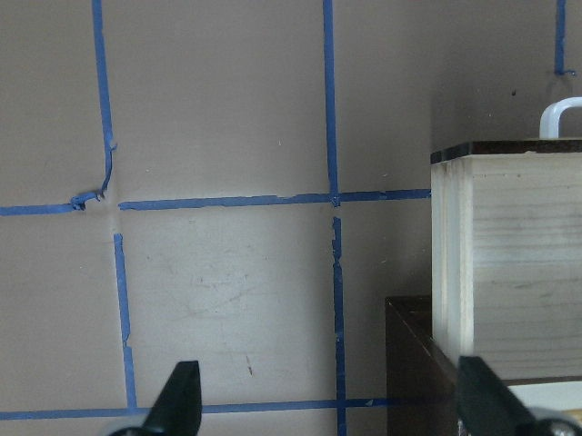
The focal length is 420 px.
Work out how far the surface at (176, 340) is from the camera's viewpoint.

47.8 cm.

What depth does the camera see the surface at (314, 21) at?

44.1 cm.

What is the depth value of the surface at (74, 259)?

46.8 cm.

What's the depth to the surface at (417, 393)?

35.8 cm.

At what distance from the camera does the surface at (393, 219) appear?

46.4 cm.

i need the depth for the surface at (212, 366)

48.2 cm.

